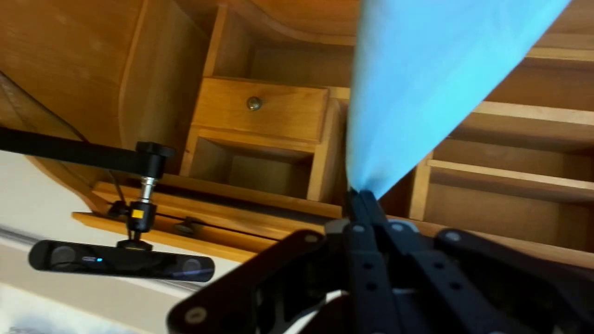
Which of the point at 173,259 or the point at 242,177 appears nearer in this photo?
the point at 173,259

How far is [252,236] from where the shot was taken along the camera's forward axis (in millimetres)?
456

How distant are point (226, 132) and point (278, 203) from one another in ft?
0.45

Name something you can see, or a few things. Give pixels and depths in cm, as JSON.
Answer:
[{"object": "small drawer", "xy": [260, 109], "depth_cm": 50.5}, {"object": "cloth", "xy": [417, 83], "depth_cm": 14.5}]

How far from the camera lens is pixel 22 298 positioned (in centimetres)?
79.7

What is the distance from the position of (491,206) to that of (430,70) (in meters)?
0.51

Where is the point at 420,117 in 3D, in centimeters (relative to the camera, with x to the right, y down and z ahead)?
(5.3, -2.3, 15.0)

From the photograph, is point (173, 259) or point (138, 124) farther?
point (138, 124)

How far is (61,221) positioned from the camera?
80.1 centimetres

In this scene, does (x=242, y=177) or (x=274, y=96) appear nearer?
(x=274, y=96)

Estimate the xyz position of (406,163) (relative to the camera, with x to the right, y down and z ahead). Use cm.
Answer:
(4.9, -0.3, 15.8)

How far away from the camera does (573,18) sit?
46.0 centimetres

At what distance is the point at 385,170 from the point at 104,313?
81.4cm

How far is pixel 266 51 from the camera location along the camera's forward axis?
66.5 cm

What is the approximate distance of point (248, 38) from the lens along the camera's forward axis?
63.4 centimetres

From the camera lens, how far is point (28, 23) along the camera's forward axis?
1.291 feet

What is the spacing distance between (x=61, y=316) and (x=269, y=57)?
73.7 centimetres

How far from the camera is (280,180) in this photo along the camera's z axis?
2.027 ft
